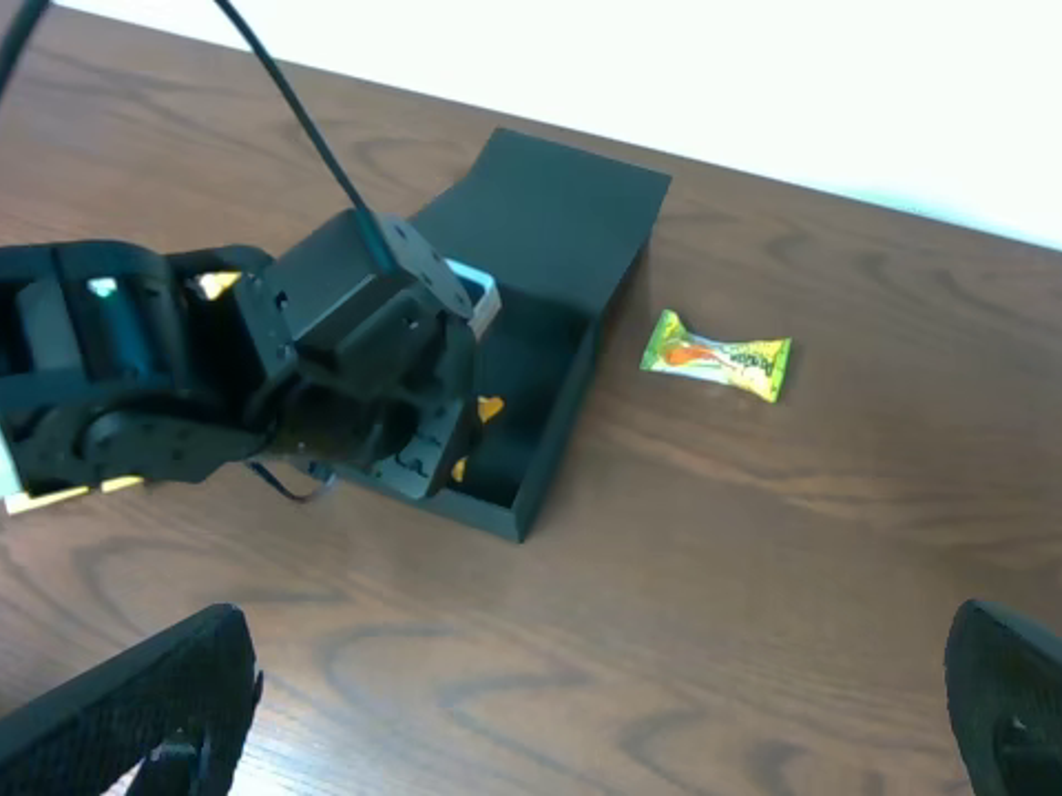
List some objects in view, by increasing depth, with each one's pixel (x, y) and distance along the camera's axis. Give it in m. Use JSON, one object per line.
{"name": "green snack packet", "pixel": [759, 368], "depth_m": 0.624}
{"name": "black box", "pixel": [558, 228], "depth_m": 0.686}

